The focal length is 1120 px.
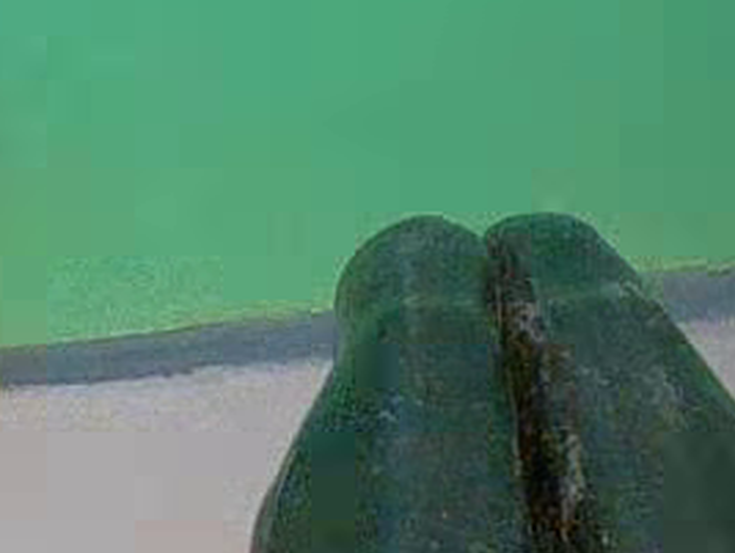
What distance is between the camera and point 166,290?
33.3 centimetres

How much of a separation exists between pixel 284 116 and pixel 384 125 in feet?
0.09

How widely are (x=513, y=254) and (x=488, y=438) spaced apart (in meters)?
0.02

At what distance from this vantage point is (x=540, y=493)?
0.07 metres

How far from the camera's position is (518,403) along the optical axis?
0.07m

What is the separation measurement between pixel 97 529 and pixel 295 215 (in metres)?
0.14

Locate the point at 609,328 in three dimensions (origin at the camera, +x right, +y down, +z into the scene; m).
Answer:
(0.016, 0.003, 0.074)

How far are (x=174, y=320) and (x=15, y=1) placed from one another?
10.8cm

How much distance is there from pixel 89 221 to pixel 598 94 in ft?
0.49

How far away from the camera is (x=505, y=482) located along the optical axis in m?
0.07

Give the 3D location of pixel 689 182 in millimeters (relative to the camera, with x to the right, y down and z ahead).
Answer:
(99, -29, 340)

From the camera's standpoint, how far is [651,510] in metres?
0.06

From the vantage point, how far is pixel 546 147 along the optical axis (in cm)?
32.5

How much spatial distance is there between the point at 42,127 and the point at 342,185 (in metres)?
0.08

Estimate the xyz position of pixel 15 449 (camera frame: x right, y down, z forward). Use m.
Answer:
(-0.111, 0.054, 0.360)

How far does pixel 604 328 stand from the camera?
74 mm

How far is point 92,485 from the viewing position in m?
0.37

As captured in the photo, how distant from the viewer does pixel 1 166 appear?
30.1cm

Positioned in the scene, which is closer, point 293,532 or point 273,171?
point 293,532
